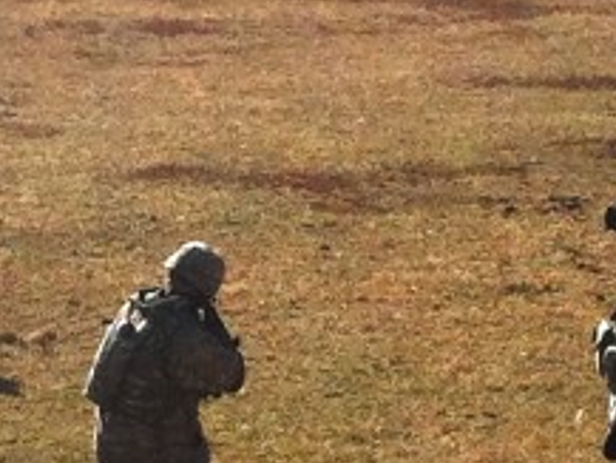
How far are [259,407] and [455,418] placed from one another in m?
1.17

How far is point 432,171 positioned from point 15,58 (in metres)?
9.30

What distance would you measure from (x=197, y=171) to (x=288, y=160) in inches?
41.2

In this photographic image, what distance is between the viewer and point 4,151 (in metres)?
22.9

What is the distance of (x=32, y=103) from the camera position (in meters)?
26.1

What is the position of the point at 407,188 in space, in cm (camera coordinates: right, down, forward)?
(85, -37, 2118)

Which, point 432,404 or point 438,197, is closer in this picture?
point 432,404

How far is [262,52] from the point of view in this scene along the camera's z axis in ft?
100

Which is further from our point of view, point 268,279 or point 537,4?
point 537,4

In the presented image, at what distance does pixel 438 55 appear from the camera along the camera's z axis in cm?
2991

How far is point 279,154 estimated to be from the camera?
2289cm

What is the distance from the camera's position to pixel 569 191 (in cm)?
2099

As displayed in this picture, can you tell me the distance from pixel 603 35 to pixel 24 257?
14.9 m

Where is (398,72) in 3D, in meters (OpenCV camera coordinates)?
(1.04, -1.83, 28.40)

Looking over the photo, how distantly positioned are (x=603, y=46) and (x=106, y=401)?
21546 millimetres

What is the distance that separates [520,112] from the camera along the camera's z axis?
25.2 m

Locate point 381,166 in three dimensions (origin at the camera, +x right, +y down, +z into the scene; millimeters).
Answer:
(666, -589, 22260)

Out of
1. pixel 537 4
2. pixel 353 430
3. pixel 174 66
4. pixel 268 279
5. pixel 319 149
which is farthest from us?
pixel 537 4

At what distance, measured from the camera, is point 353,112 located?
25458 mm

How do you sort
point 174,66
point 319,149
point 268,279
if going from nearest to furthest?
point 268,279 < point 319,149 < point 174,66

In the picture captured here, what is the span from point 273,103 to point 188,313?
1646 centimetres

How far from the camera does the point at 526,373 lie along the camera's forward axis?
15095 mm

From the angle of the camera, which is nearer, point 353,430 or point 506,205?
point 353,430
